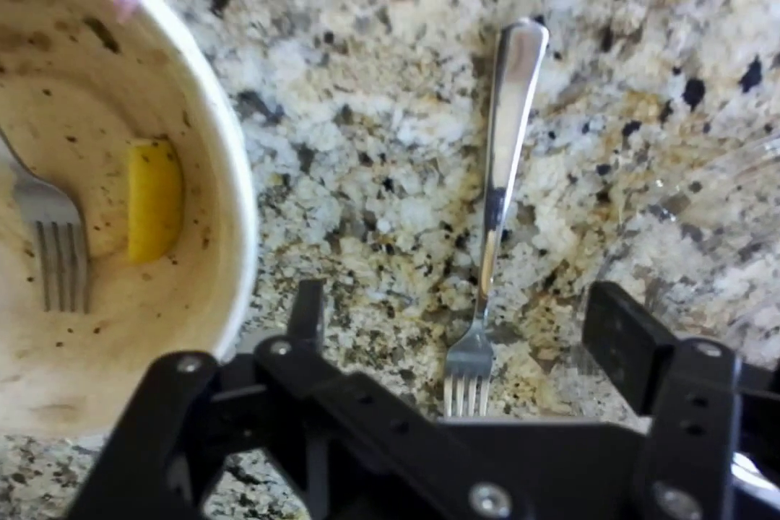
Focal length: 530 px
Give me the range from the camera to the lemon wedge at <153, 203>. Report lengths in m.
Approximately 0.228 m.

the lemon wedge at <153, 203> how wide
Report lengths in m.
I'd say 0.024 m.

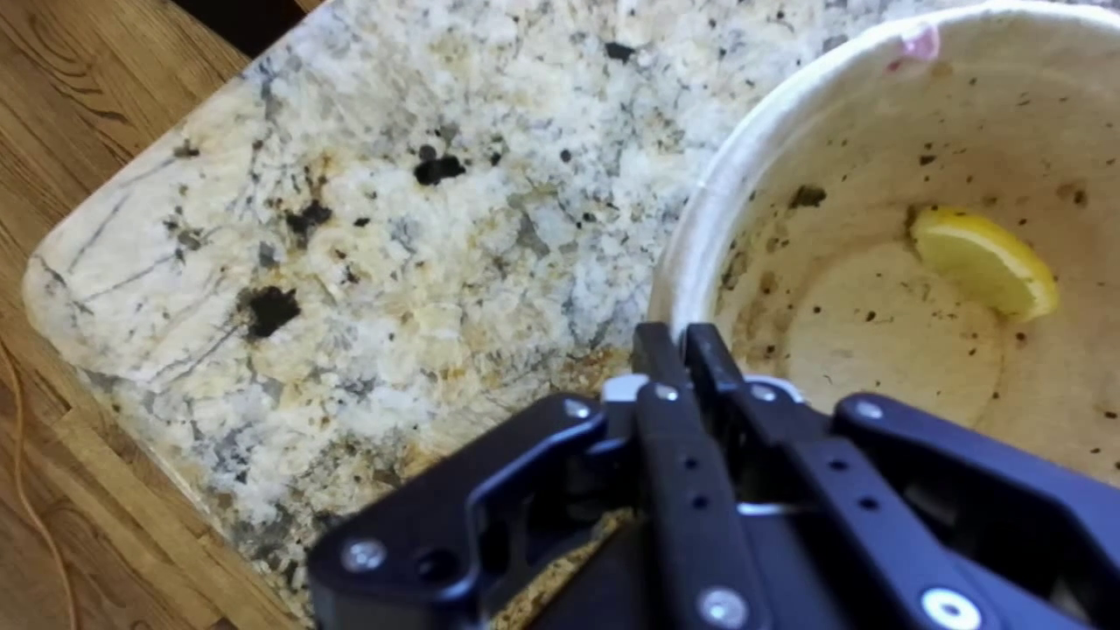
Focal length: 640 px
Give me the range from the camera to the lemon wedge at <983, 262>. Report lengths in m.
Approximately 0.218 m.

